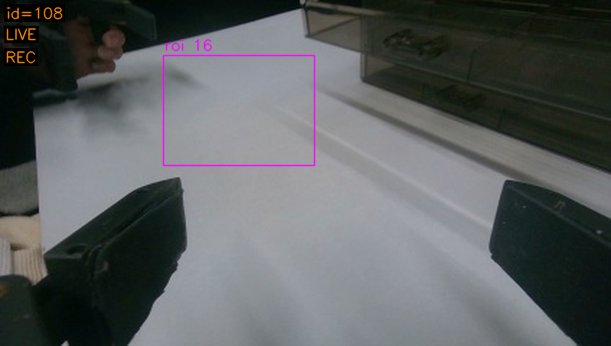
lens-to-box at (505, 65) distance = 0.156 m
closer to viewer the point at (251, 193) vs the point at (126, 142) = the point at (251, 193)
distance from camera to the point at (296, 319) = 0.146 m
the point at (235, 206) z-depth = 0.209 m
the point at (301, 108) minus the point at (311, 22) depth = 0.055 m
